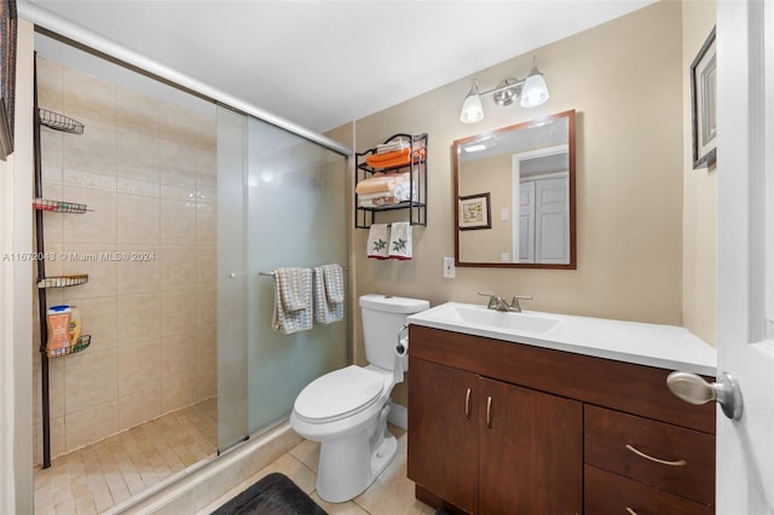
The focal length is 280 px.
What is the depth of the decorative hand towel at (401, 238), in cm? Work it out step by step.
Edges: (400, 221), (400, 259)
True span ≈ 23.8 cm
Span in pixels = 259 - 221 = 38 px
Distance = focal length × true span / span in pixels = 280 × 23.8 / 38 = 175.4 cm
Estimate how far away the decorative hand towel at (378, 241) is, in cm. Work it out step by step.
Edges: (379, 223), (377, 259)
True span ≈ 23.7 cm
Span in pixels = √((379 - 377)² + (259 - 223)²) = 36 px
Distance = focal length × true span / span in pixels = 280 × 23.7 / 36 = 184.3 cm
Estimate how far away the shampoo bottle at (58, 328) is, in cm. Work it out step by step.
Edges: (58, 305), (58, 355)
True span ≈ 24.7 cm
Span in pixels = 355 - 305 = 50 px
Distance = focal length × true span / span in pixels = 280 × 24.7 / 50 = 138.3 cm
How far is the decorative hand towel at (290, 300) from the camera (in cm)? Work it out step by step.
Edges: (292, 267), (291, 333)
True span ≈ 38.2 cm
Span in pixels = √((292 - 291)² + (333 - 267)²) = 66 px
Distance = focal length × true span / span in pixels = 280 × 38.2 / 66 = 162.1 cm
